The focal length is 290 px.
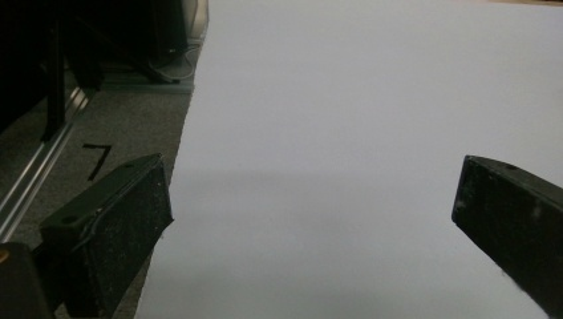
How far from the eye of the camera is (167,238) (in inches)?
7.67

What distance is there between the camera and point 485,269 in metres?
0.188
